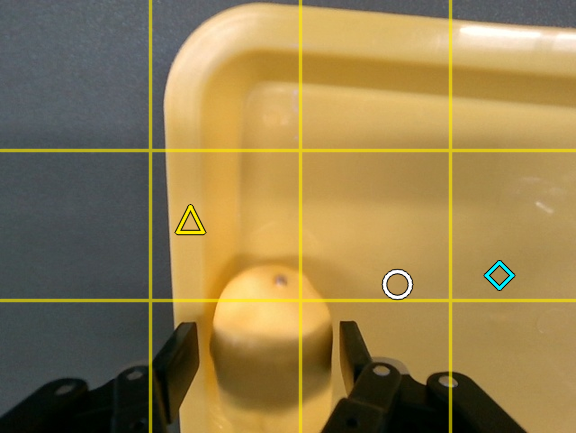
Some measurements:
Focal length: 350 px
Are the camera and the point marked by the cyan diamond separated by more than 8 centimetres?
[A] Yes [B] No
A
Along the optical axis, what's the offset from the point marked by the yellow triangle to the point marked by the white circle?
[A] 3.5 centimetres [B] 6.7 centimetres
A
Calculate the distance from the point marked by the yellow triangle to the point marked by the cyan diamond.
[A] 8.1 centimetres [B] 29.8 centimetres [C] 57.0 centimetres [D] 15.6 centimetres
D
